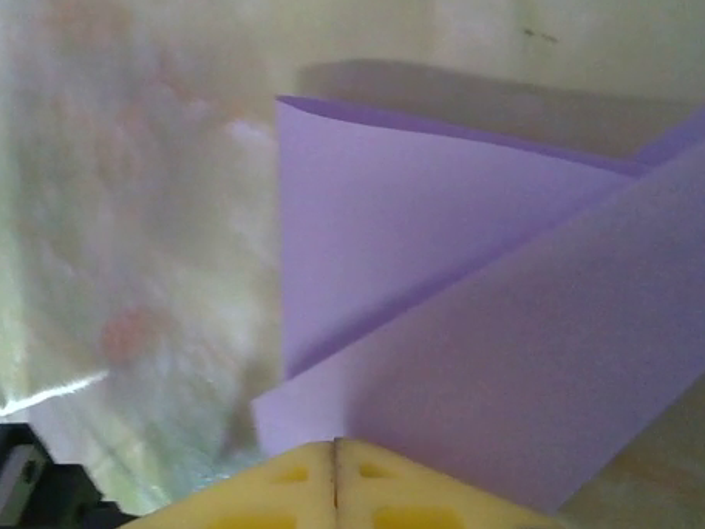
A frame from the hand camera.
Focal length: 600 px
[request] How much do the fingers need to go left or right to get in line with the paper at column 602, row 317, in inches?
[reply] 1.3 to the right
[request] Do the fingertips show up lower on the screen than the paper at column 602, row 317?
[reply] yes
